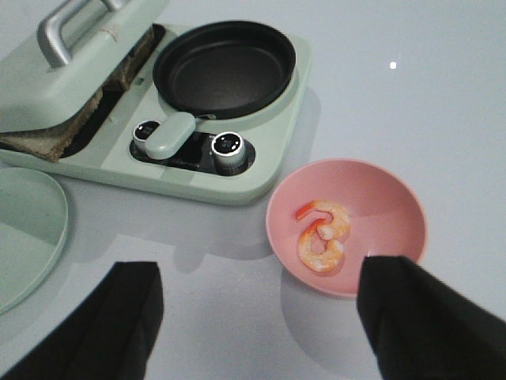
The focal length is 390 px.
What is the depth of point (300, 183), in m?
0.370
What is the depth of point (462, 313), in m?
0.074
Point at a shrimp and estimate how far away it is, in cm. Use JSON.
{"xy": [324, 261], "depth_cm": 35.2}
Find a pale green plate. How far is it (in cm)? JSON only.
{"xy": [34, 207], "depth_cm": 43.9}
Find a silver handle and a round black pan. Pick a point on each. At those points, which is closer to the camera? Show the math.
Silver handle: pixel (57, 53), depth ≈ 36.2 cm
Round black pan: pixel (225, 69), depth ≈ 47.3 cm
Compare the depths: 36.2 < 47.3
Closer to the camera: silver handle
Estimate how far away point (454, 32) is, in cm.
56.0
